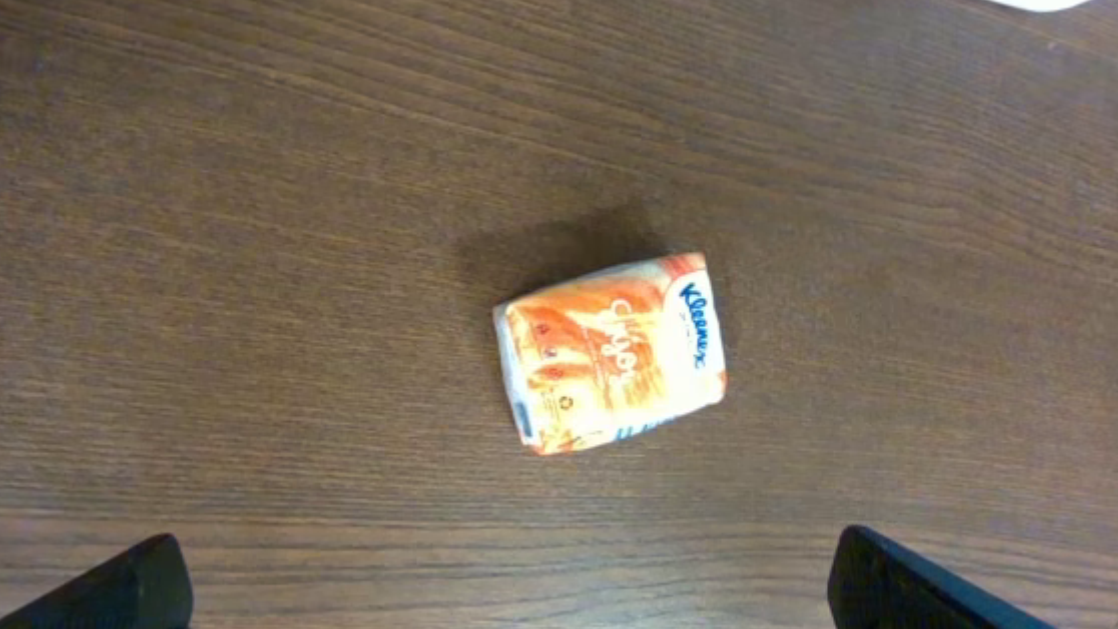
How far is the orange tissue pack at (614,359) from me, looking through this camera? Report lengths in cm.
Roughly 21.5 cm

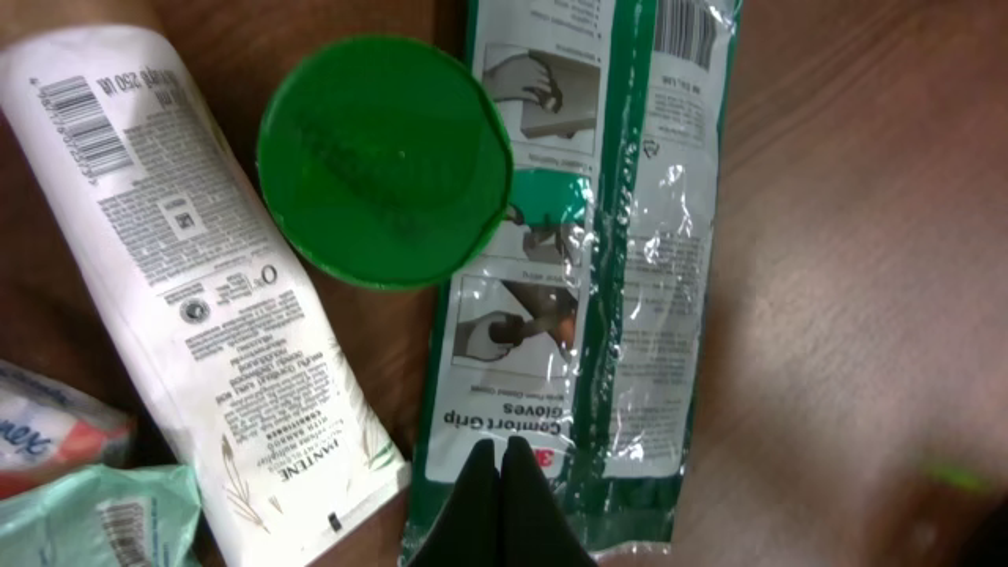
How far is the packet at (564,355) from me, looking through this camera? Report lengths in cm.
Roughly 22.2 cm

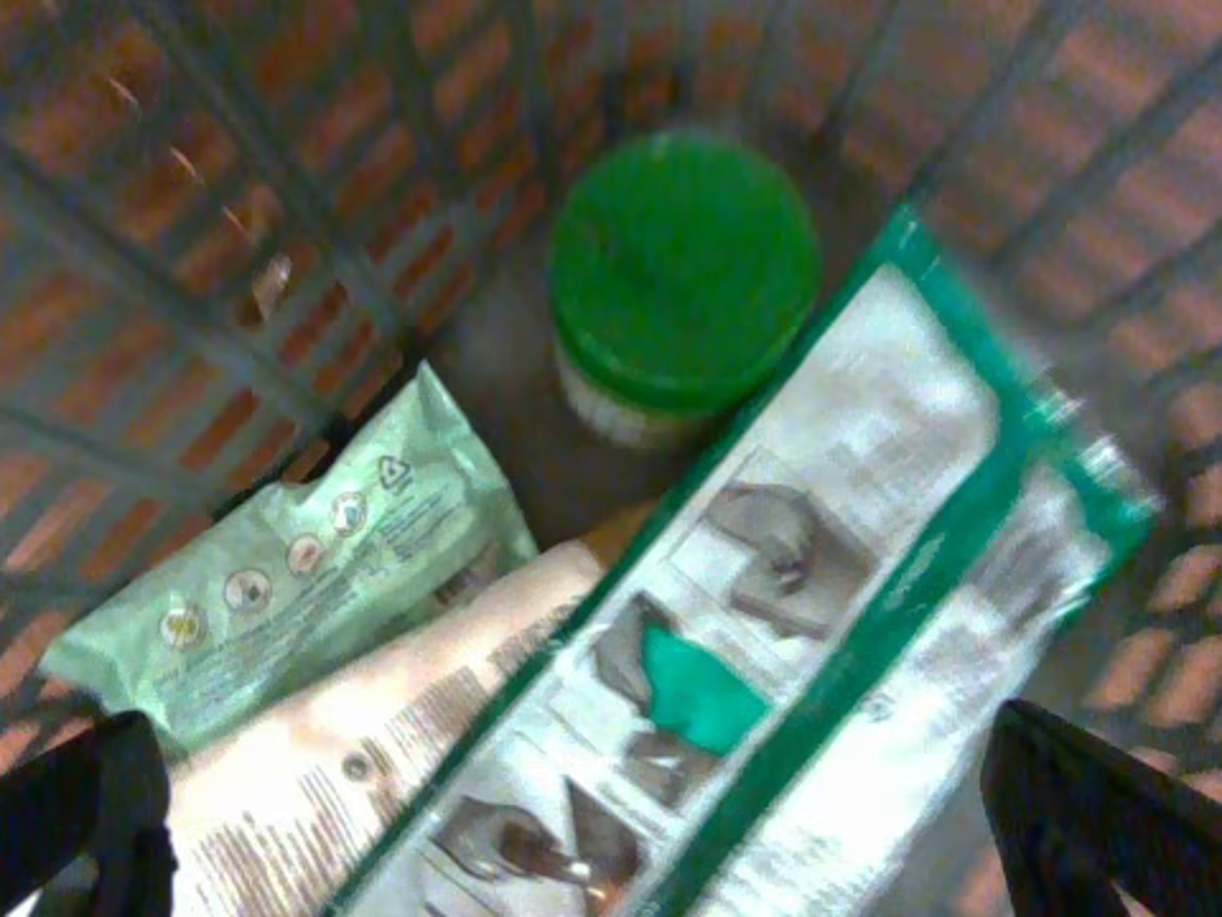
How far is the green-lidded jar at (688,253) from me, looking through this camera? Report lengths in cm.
Roughly 21.0 cm

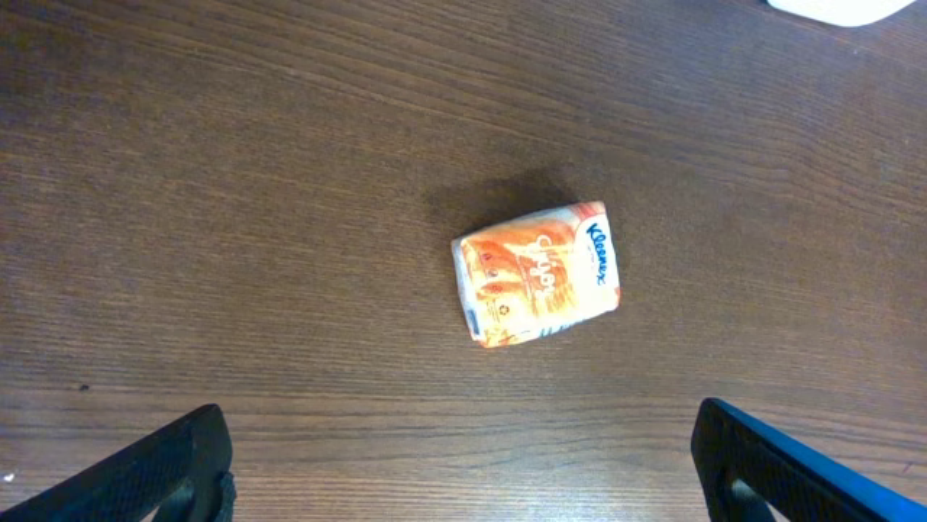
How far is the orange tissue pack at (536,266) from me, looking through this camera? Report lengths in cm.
Roughly 21.4 cm

